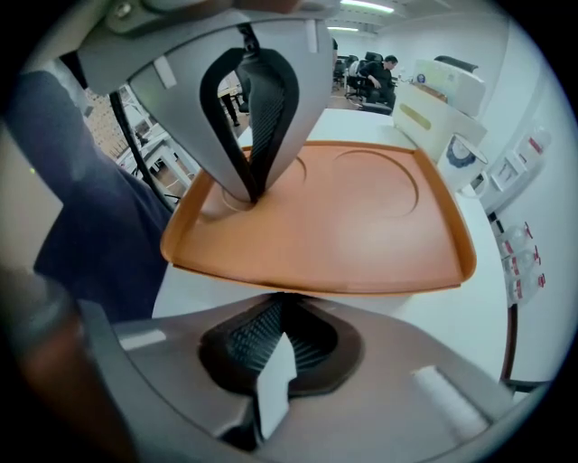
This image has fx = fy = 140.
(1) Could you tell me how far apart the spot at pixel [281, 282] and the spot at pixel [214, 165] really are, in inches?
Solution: about 3.3 inches
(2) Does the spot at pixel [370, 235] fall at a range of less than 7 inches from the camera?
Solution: yep
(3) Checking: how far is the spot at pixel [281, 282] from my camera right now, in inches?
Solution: about 3.6 inches
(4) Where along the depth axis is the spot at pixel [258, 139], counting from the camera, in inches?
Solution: about 3.3 inches
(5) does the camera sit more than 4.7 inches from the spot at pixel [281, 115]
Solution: nope
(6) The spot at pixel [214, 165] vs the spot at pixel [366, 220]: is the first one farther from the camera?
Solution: nope
